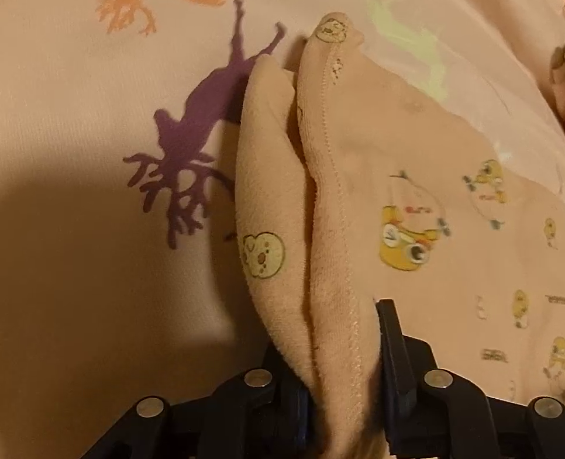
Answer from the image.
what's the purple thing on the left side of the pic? It's a purple frog-like figure printed on the underlying fabric.
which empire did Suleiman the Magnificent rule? the Ottoman Empire
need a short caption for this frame Gripper at a folded, cartoon-print cloth
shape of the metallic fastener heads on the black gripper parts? round
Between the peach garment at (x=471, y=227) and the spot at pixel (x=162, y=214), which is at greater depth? I think the peach garment at (x=471, y=227).
